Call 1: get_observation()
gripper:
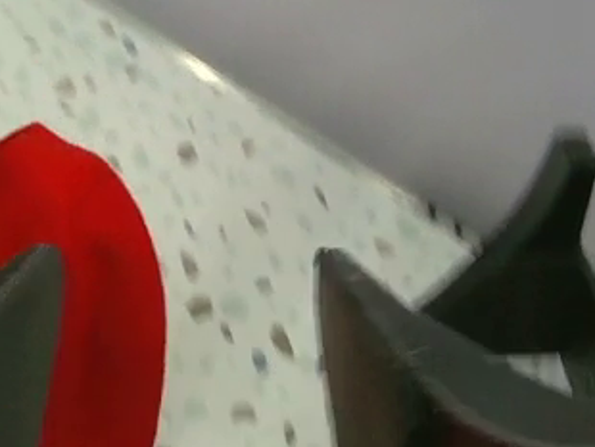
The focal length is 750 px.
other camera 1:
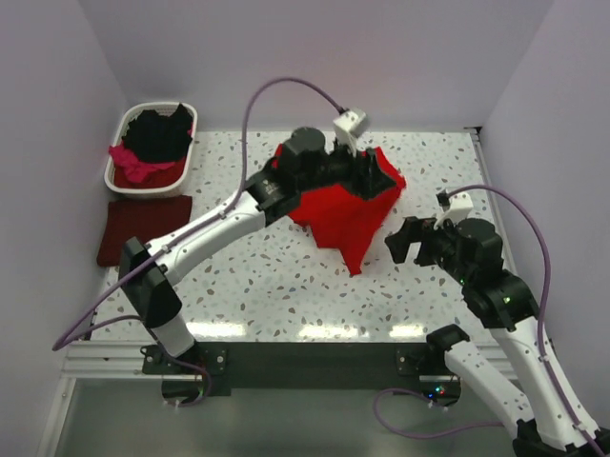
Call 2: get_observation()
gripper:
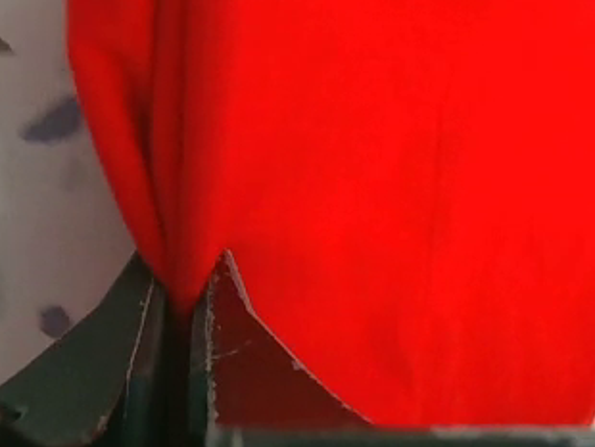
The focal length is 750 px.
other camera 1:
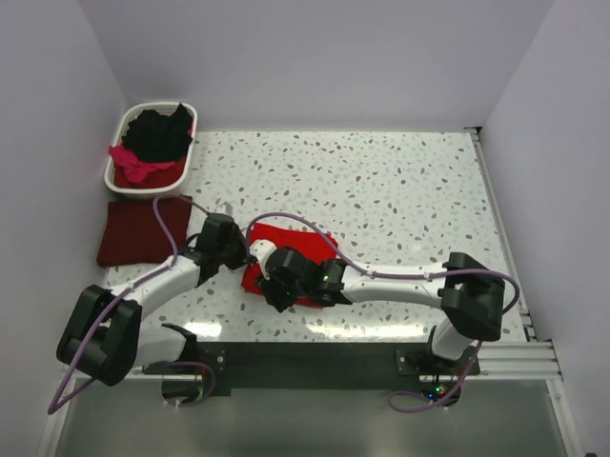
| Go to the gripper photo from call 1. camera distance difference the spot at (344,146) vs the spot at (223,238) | 0.135 m |
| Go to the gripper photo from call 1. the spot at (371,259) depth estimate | 0.648 m |
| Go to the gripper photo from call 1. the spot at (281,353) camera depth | 0.567 m |
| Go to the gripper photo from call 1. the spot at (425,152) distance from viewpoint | 0.716 m |
